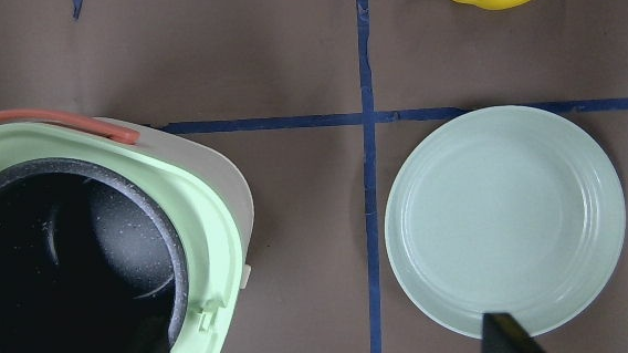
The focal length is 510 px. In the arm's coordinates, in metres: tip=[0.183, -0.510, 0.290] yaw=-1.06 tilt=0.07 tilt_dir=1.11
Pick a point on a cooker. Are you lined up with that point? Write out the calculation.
Cooker: pixel (210, 208)
Going straight down, the gripper lands at: (312, 194)
Error right in the picture ≈ -0.058 m
Error up in the picture ≈ 0.018 m (measured in the arm's xy plane; from this camera angle, the point appears below the landing spot)
Picture right, in the arm's axes = (cos(yaw), sin(yaw)) = (cos(-1.06), sin(-1.06)) = (0.489, -0.872)
Picture up, in the arm's axes = (-sin(yaw), cos(yaw)) = (0.872, 0.489)
Move = error right · picture right + error up · picture up = -0.058 · (0.489, -0.872) + 0.018 · (0.872, 0.489) = (-0.013, 0.059) m
New position = tip + move = (0.183, -0.510) + (-0.013, 0.059) = (0.170, -0.451) m
Distance to move = √((-0.013)² + 0.059²) = 0.060 m
Lined up (within 0.02 m)? 0.060 ≥ 0.02, so no
